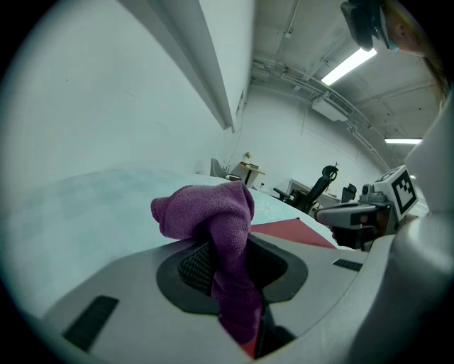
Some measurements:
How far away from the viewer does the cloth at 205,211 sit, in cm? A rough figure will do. It's about 8 cm away.
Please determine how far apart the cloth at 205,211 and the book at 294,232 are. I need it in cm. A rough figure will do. Estimated: 22 cm.
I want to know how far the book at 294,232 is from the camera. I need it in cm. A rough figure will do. That's 20 cm.
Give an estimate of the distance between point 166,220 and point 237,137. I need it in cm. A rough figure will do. ~277 cm
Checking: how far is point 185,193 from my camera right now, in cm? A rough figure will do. It's 9 cm away.
